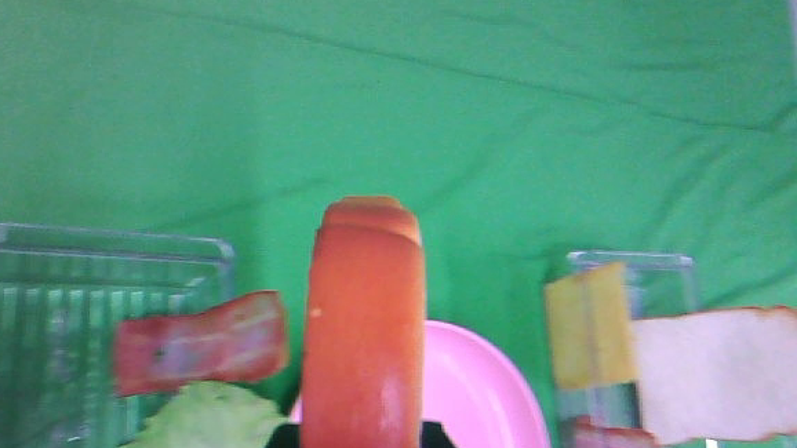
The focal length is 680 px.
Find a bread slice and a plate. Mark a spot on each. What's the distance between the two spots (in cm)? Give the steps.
Bread slice: at (716, 370), depth ≈ 53.8 cm
Plate: at (476, 392), depth ≈ 48.1 cm
Gap in the image plane ≈ 19.8 cm
Depth gap = 53.8 - 48.1 = 5.7 cm
Distance = sqrt(gap in the image plane^2 + depth gap^2) = sqrt(19.8^2 + 5.7^2) = 20.6 cm
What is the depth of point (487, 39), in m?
0.58
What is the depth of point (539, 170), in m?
0.58
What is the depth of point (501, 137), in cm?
56.4
